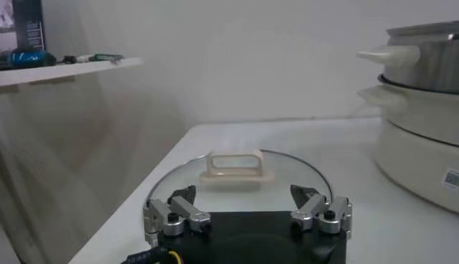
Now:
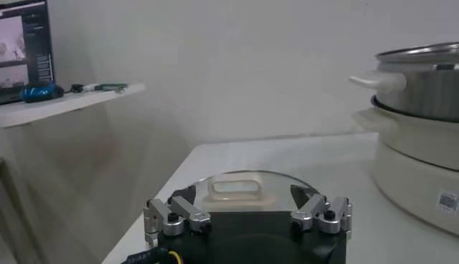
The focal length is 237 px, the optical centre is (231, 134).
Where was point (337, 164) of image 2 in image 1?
[337, 146]
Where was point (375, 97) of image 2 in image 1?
[382, 75]
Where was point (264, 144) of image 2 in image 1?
[263, 125]
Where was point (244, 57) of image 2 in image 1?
[247, 34]
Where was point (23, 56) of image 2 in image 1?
[11, 22]
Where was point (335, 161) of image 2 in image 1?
[335, 143]
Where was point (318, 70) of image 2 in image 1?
[322, 51]
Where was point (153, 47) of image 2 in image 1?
[151, 20]
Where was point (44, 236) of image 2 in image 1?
[36, 213]
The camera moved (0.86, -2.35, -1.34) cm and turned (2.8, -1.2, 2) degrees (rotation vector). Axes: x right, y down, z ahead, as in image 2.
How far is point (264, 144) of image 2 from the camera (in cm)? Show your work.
Match in image 1: (263, 125)
Lens distortion: small
Without the rotation = (263, 125) rotated by (-2.8, 1.2, -2) degrees = (268, 135)
Shift in y = 135 - 144 = -9 px, too small to triangulate
Depth ~ 66.4 cm
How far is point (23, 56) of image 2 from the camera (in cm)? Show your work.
Match in image 1: (11, 22)
Lens distortion: small
Without the rotation = (11, 22) rotated by (-2.8, 1.2, -2) degrees = (21, 45)
Shift in y = 45 - 56 = -11 px
Pixels from centre = 45 - 134 = -89 px
Depth = (focal length * move down - pixels from centre * move ahead) / shift = (237 * (-2.35) - (-89) * (-1.34)) / (-11) = (-556.95 - 119.26) / (-11) = -676.21 / (-11) = 61.5 cm
